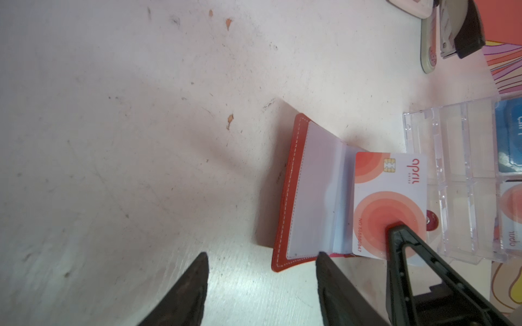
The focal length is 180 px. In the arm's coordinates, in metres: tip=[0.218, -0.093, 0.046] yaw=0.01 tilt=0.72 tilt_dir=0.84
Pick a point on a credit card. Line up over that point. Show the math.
Credit card: pixel (389, 203)
Where the gripper would land: (232, 241)
Error right in the picture ≈ 0.124 m
Error up in the picture ≈ 0.019 m
Picture right, in the arm's axes = (cos(yaw), sin(yaw)) = (cos(0.01), sin(0.01)) = (1.000, 0.010)
Picture up, in the arm's axes = (-sin(yaw), cos(yaw)) = (-0.010, 1.000)
Move = error right × picture right + error up × picture up = 0.124 × (1.000, 0.010) + 0.019 × (-0.010, 1.000) = (0.124, 0.020) m
Target = tip + move = (0.218, -0.093) + (0.124, 0.020) = (0.342, -0.073) m
Distance to move = √(0.124² + 0.020²) = 0.126 m
Lined up before the move (within 0.02 m)? 0.126 ≥ 0.02, so no
